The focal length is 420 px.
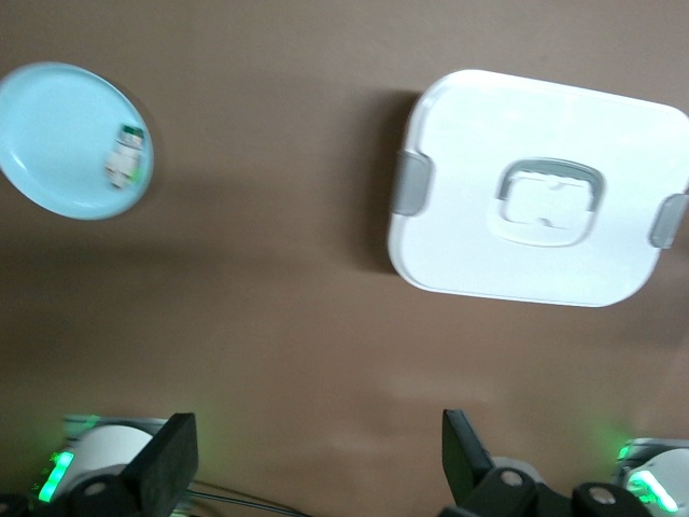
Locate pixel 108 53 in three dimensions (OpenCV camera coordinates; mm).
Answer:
(-290, -253, 500)

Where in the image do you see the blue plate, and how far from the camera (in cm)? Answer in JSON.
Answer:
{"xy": [65, 140], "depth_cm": 52.4}

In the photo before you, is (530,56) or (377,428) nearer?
(530,56)

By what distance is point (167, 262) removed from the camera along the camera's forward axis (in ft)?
1.964

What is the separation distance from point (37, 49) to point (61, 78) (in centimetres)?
3.8

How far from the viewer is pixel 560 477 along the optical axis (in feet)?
2.761

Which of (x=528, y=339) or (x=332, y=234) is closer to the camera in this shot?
(x=332, y=234)

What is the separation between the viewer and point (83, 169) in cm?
53.8

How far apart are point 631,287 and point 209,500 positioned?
0.773 m

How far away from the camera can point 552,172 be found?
45.0cm

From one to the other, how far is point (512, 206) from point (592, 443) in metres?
0.628

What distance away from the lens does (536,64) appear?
556mm

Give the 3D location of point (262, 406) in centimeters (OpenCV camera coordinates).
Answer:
(-14.6, 24.3, 70.4)

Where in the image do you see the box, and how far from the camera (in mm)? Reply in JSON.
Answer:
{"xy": [538, 189], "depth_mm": 454}

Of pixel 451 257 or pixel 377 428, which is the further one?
pixel 377 428

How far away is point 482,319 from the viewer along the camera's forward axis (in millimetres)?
688

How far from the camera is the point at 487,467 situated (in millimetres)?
114

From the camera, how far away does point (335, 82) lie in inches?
21.19

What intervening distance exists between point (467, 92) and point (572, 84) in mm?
258
